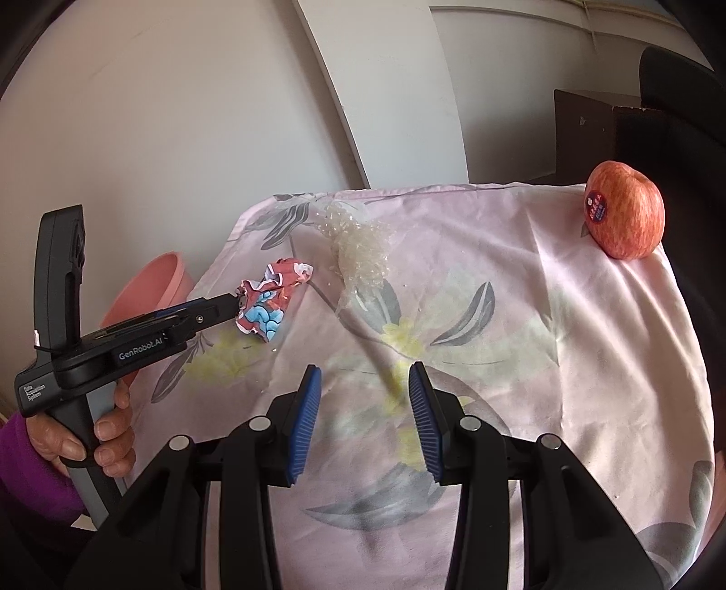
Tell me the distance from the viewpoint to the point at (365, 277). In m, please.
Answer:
0.197 m.
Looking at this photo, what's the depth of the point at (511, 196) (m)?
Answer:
0.229 m.
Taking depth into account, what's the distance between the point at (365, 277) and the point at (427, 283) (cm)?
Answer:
5.1 cm.
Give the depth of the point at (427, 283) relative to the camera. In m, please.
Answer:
0.213 m.
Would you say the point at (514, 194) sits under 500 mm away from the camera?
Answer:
Yes.
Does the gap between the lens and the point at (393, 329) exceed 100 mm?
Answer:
Yes.
